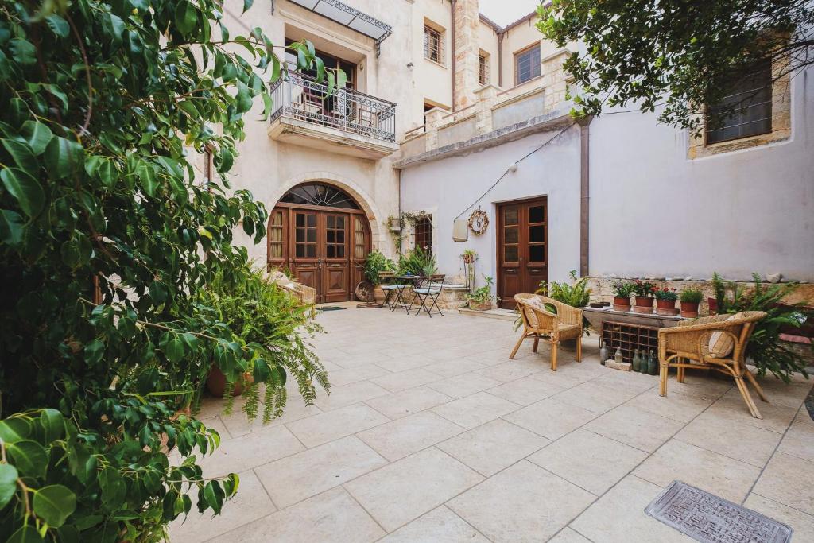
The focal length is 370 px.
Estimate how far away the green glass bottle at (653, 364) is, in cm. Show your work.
Edges: (652, 350), (652, 375)
Actual span ≈ 23.9 cm
Span in the image = 375 − 350 = 25 px
Distance = focal length × actual span ÷ span in the image = 370 × 23.9 ÷ 25 = 353.7 cm
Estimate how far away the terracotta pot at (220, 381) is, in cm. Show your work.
Edges: (207, 375), (252, 383)
Actual span ≈ 35.5 cm
Span in the image = √((252 − 207)² + (383 − 375)²) = 46 px
Distance = focal length × actual span ÷ span in the image = 370 × 35.5 ÷ 46 = 285.5 cm
